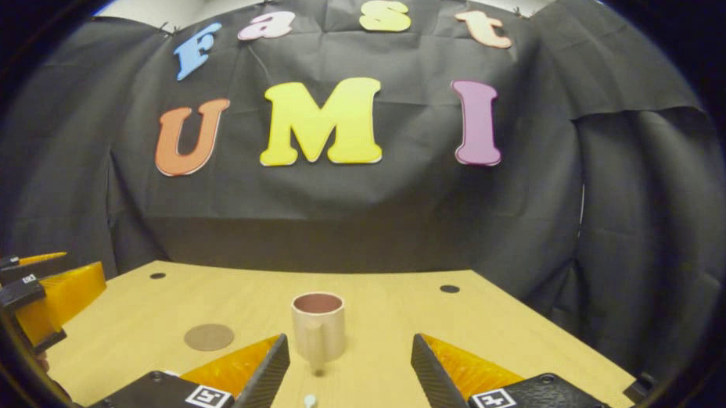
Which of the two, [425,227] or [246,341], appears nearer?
[246,341]

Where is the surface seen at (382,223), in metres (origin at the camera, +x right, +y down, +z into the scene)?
(0.056, 0.063, 0.696)

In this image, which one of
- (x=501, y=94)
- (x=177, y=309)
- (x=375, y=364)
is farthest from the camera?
(x=501, y=94)

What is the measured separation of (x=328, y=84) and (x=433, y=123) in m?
0.352

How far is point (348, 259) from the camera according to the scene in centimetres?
70.0

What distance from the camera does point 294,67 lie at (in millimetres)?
712

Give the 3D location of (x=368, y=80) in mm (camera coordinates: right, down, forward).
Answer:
(18, -447, 709)

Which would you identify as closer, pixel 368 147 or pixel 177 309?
pixel 177 309

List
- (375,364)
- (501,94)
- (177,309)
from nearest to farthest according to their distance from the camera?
(375,364) → (177,309) → (501,94)

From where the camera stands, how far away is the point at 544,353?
251 millimetres

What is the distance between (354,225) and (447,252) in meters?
0.296

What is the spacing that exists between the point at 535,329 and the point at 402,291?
32.5 cm

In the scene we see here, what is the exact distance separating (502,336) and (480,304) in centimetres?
13.4

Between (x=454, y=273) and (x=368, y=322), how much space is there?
361 millimetres

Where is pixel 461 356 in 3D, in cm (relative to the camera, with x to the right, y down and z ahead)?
(5.1, 8.6, 9.8)

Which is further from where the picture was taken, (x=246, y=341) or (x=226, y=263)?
(x=226, y=263)

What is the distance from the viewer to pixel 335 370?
0.898 ft

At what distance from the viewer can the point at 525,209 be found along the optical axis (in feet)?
2.211

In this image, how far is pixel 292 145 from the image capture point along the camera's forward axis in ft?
2.328

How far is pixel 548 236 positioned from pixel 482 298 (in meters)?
0.420

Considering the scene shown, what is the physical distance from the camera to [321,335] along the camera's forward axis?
260 mm

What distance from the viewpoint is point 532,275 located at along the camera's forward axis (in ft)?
2.233

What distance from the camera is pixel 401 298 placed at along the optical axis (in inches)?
20.47
